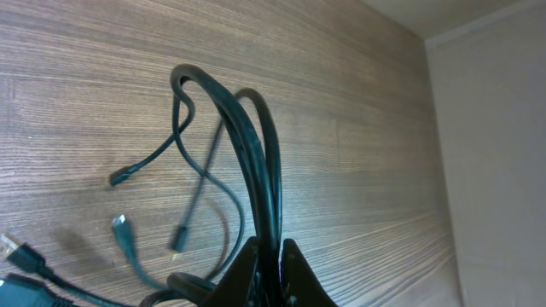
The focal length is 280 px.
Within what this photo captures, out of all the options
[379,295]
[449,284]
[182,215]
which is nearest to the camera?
[182,215]

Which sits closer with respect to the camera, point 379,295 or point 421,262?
point 379,295

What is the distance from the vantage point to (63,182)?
0.253 metres

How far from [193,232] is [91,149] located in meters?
0.138

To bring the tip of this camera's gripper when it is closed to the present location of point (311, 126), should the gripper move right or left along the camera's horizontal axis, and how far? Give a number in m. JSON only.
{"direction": "right", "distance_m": 0.066}

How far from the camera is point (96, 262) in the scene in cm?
26.1

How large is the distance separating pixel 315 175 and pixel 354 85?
0.747 feet

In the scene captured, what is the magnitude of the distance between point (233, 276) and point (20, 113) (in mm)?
284

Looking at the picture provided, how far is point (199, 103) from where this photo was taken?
34.8 centimetres

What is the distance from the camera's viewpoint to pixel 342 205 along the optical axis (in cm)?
49.3

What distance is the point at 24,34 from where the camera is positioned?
250 millimetres

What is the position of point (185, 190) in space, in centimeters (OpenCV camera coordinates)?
(-10.3, 4.2, 32.3)

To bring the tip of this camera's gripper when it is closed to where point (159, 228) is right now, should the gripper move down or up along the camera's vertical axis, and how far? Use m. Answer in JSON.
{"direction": "down", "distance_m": 0.048}

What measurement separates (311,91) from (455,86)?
54.7 cm

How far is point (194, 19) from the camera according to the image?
14.17 inches

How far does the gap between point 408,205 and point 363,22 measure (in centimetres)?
43.3

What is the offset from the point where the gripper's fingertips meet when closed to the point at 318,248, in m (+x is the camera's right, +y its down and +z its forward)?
(0.073, 0.117, 0.347)

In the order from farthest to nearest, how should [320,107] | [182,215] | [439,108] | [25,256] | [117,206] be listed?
[439,108], [320,107], [182,215], [117,206], [25,256]

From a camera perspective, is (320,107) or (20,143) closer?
(20,143)

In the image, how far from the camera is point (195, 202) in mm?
329

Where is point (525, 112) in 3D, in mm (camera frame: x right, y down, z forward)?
(618, -103, 670)

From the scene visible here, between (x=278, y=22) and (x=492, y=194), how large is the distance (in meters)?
0.706

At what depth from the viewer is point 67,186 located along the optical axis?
25.5 cm

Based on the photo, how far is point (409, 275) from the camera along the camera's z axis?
602 mm

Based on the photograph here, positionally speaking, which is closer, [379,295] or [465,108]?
[379,295]

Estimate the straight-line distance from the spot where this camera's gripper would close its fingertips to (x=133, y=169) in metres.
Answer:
0.246

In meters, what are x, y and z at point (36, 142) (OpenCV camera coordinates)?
(-0.212, -0.010, 0.245)
